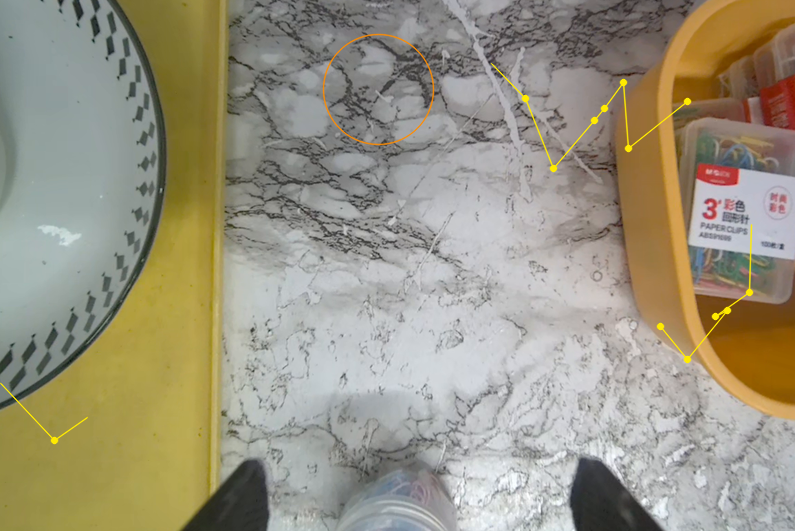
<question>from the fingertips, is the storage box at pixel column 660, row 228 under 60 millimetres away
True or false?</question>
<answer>False</answer>
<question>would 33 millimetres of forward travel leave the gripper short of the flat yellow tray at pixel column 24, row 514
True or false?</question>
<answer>True</answer>
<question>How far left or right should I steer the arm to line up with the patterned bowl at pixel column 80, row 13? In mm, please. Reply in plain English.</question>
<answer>145 millimetres left, more or less.</answer>
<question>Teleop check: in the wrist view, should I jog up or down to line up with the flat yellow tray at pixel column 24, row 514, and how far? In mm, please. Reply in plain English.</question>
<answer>You need 125 millimetres down.</answer>
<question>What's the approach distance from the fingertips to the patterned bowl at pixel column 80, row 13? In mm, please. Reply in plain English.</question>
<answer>I'd say 156 millimetres.</answer>
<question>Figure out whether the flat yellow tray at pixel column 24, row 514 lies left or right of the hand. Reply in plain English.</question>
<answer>Confirmed: left.</answer>
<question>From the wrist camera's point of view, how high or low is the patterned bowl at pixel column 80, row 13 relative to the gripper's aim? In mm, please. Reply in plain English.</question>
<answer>72 millimetres up relative to the gripper axis.</answer>
